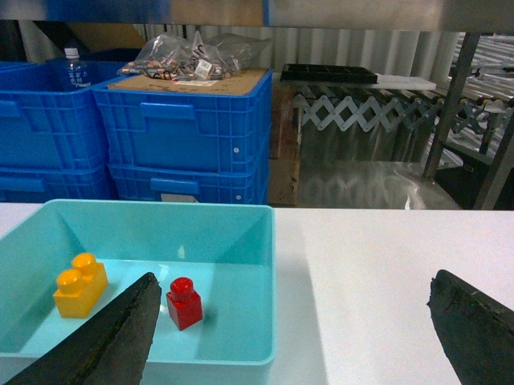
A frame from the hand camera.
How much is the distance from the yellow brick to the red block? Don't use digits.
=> thirteen centimetres
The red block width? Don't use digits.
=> four centimetres
